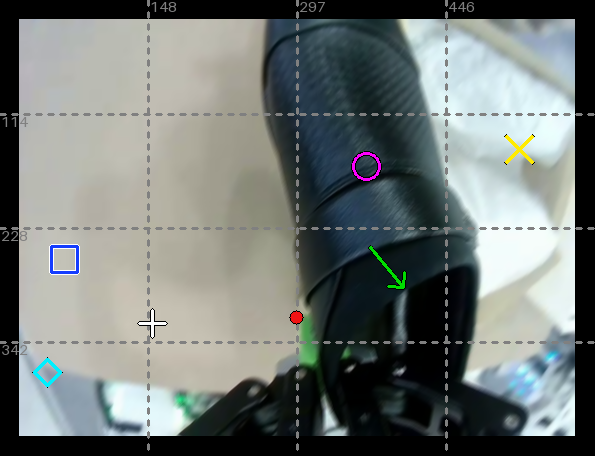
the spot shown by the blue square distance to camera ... 34 cm
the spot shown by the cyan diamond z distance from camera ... 39 cm
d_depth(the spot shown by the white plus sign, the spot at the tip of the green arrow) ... 31 cm
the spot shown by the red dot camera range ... 44 cm
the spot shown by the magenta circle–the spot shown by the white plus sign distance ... 41 cm
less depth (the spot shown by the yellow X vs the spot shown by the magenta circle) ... the spot shown by the magenta circle
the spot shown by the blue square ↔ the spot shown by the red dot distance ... 34 cm
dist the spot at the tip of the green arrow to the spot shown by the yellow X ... 34 cm
